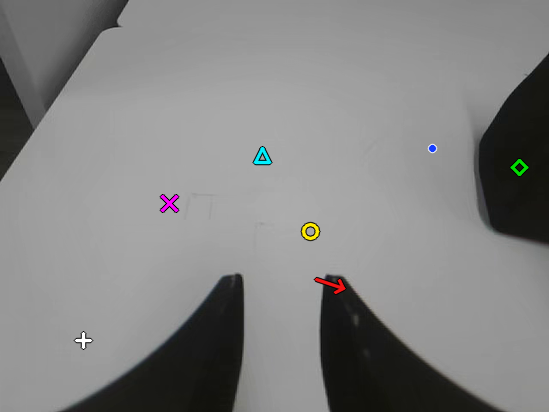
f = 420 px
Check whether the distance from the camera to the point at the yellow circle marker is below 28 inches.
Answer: yep
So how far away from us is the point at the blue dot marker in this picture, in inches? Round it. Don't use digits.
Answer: sixteen inches
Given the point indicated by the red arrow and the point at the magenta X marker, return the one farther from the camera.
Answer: the point at the magenta X marker
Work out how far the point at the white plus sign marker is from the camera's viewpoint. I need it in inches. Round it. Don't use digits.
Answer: eleven inches
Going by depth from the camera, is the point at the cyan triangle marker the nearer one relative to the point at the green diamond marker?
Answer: nope
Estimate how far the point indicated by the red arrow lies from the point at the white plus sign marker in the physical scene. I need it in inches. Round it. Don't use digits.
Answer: nine inches
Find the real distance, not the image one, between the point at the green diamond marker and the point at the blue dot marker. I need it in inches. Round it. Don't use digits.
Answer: four inches
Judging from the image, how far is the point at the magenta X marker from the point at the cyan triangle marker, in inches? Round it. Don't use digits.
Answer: four inches
